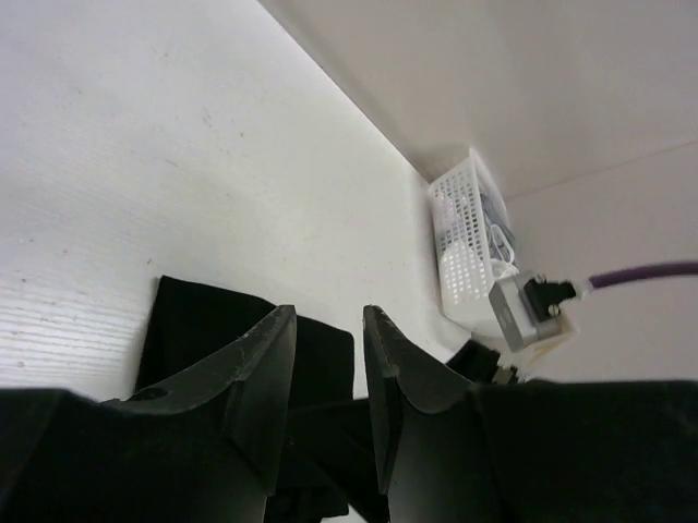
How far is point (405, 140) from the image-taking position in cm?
77.4

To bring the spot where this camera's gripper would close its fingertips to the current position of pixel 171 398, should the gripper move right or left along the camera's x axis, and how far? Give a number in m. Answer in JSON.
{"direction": "left", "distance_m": 0.023}

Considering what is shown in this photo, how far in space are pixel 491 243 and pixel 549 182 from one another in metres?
0.217

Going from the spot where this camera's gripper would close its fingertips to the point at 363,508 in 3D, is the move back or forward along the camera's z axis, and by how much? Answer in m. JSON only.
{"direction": "forward", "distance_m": 0.044}

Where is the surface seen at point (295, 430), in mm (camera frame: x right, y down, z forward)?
(-25, 87, 227)

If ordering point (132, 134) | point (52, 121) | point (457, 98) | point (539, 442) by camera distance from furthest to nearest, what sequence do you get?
1. point (457, 98)
2. point (132, 134)
3. point (52, 121)
4. point (539, 442)

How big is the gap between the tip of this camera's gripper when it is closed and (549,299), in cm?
14.8

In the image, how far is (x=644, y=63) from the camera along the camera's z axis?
2.025 feet

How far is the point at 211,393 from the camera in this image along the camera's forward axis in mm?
73

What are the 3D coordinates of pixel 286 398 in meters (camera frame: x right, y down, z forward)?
(-0.017, 0.041, 0.132)

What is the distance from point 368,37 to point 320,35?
0.066 m

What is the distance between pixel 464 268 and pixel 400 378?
0.684 m

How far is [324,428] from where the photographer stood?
0.224 meters

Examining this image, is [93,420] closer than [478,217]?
Yes

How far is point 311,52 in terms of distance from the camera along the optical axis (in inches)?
22.93

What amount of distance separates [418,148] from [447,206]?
4.84 inches

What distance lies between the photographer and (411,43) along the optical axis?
0.587 metres

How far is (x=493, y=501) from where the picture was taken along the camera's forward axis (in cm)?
3.5

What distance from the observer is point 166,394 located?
0.072m

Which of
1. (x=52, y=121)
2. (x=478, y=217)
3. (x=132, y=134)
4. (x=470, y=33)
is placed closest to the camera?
(x=52, y=121)

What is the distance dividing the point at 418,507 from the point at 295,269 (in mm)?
377

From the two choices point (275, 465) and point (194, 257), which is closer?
point (275, 465)

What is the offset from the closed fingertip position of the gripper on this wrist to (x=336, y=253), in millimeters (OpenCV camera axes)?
(-1, -34, 360)

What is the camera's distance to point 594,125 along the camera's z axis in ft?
2.435

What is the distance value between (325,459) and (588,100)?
2.384ft

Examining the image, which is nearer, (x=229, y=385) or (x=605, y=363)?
(x=229, y=385)

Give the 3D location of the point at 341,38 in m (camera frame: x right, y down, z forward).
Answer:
(0.001, -0.315, 0.581)
